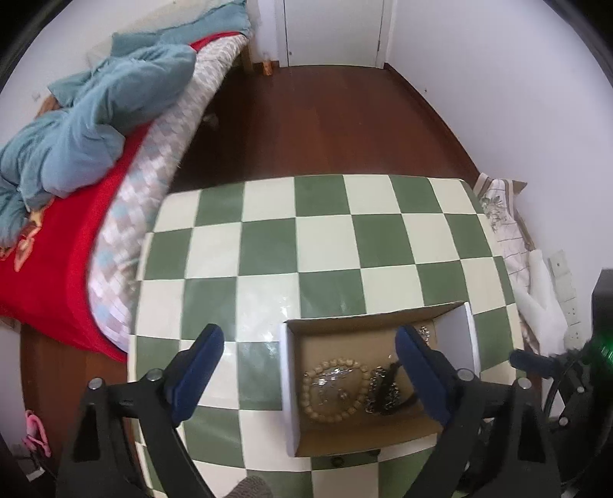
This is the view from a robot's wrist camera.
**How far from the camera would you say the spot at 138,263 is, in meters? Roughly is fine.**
~0.33 meters

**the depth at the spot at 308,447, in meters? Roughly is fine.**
~0.16 meters

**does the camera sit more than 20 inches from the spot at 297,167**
Yep

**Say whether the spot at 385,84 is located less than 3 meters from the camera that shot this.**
Yep

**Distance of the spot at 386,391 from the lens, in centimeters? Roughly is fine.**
~22 centimeters

